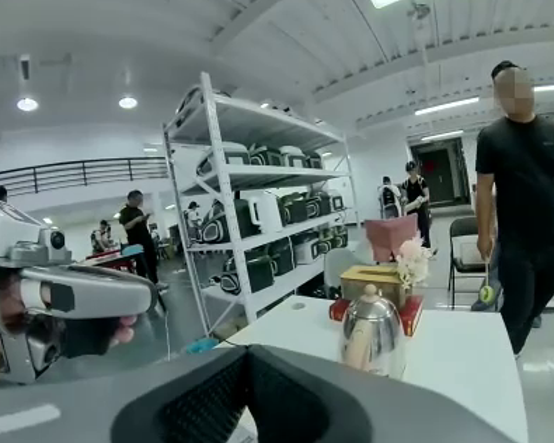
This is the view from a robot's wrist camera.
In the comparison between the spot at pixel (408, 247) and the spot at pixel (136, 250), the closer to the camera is the spot at pixel (408, 247).
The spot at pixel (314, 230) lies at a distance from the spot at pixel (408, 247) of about 5.0 ft.
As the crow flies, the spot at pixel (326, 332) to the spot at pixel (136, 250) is 7.1 ft.
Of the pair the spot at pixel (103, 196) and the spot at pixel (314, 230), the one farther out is the spot at pixel (103, 196).
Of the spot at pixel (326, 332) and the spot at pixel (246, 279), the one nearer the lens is the spot at pixel (326, 332).
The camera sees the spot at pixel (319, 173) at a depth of 6.1 ft.
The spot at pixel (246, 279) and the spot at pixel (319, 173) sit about 3.9 ft from each other.
